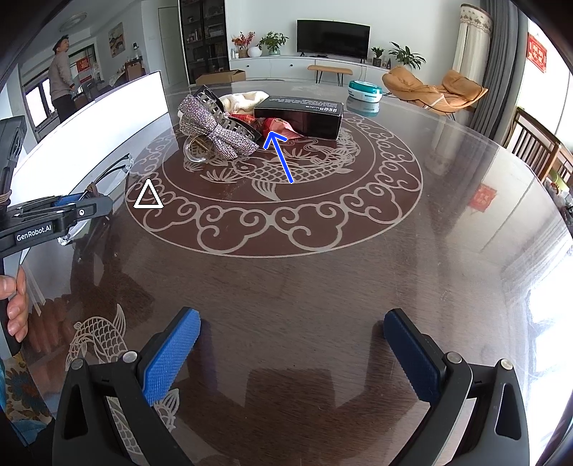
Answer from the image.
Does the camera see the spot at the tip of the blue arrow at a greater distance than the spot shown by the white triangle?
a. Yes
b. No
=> a. Yes
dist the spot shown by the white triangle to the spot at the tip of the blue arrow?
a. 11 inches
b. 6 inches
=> b. 6 inches
